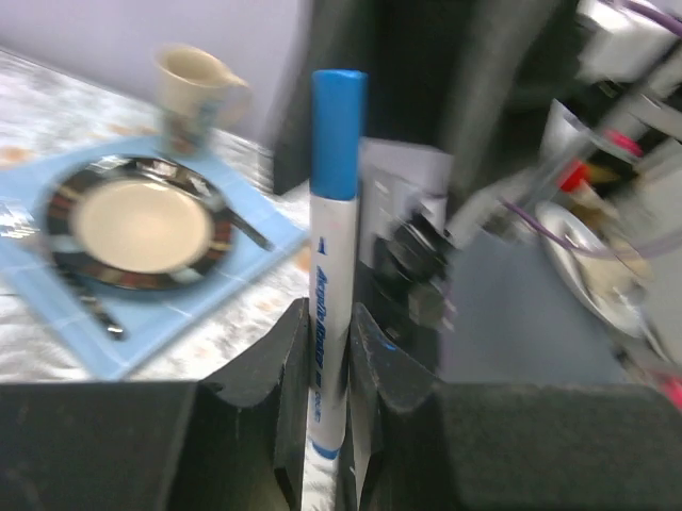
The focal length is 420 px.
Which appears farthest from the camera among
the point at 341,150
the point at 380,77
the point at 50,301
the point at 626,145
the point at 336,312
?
the point at 626,145

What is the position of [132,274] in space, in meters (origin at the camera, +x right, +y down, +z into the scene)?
(-0.229, 0.017, 0.475)

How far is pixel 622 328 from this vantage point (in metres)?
0.771

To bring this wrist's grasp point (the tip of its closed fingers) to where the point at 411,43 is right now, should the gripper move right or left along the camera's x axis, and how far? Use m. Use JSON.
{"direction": "right", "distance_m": 0.029}

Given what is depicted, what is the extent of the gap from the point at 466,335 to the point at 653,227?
8.147 ft

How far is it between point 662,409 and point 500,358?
0.667 meters

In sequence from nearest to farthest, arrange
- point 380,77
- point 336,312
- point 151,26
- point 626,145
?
point 336,312, point 380,77, point 151,26, point 626,145

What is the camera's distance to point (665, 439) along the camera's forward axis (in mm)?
31

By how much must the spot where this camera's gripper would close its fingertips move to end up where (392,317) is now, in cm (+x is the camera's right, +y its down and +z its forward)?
(8.7, 6.6, 45.0)

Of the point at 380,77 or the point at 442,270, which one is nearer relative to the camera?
the point at 380,77

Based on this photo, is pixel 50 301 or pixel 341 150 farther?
pixel 50 301

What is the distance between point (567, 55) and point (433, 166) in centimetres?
71.6

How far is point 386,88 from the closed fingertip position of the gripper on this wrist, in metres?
0.084

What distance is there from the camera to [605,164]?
1462 millimetres

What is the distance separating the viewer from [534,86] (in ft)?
0.413

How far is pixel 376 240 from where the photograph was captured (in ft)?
2.287

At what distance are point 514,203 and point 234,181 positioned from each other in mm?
553

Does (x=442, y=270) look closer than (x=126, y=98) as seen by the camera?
Yes

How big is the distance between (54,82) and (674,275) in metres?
2.773

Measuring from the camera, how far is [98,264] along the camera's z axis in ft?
1.528

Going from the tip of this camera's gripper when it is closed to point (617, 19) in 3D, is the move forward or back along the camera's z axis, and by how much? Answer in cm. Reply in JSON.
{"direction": "forward", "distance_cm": 16.5}

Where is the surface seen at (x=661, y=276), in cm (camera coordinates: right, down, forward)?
(181.0, 9.3, 227.4)

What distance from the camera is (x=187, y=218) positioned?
0.563m

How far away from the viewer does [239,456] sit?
49mm

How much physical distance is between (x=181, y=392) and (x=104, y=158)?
61.4cm

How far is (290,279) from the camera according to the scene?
0.582 meters

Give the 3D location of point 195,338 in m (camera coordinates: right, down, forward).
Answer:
(-0.157, 0.090, 0.477)
